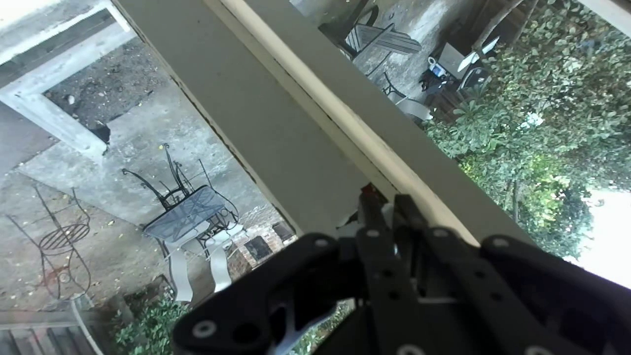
Query: How far is the pale raised strip at pixel (382, 149) from the spot at (563, 85)? (in cm) Answer in JSON.
Result: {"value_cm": 230}
Query: What's the depth to the spot at (17, 338)? (in cm) Answer in JSON.
Result: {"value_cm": 374}
Query: Is the distance from the camera to the spot at (156, 296) greater than the distance to the pale raised strip at pixel (382, 149)? Answer in JSON.
Result: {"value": true}
